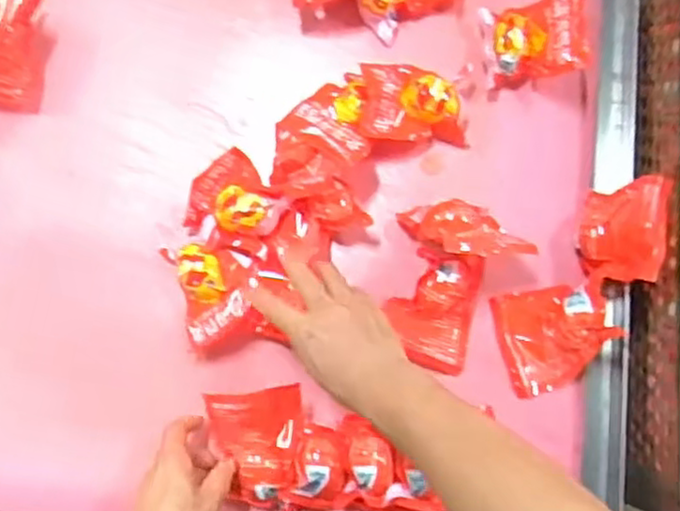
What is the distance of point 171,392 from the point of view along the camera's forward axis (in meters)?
0.698

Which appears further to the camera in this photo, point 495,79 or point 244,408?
point 495,79

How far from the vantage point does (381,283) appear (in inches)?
27.03

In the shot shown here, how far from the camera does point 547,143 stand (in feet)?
2.323

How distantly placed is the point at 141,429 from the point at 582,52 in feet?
1.834

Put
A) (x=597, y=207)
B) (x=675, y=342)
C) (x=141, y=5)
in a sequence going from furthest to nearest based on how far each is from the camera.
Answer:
(x=141, y=5), (x=597, y=207), (x=675, y=342)

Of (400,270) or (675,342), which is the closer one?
(675,342)

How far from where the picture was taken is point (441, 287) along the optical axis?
65.5 centimetres

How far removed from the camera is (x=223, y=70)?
74.2cm

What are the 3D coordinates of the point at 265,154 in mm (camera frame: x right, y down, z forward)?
(-77, -104, 735)

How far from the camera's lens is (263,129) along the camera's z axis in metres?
0.738

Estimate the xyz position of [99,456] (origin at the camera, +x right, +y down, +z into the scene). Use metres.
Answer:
(-0.239, 0.201, 0.697)

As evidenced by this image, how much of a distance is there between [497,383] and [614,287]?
0.501 feet

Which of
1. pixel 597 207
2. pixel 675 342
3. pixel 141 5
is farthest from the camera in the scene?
pixel 141 5

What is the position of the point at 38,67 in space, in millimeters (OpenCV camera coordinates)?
(-317, -197, 751)

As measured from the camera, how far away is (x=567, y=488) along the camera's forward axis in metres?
0.389

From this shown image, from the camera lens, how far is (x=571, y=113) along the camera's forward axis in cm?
71.2

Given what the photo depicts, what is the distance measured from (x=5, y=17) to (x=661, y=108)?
65.3 cm

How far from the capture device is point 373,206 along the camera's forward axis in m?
0.699

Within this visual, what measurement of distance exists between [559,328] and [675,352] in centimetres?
10.5

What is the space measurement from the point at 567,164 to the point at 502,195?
71mm

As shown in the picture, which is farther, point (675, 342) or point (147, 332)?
point (147, 332)

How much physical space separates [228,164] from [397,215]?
0.571ft
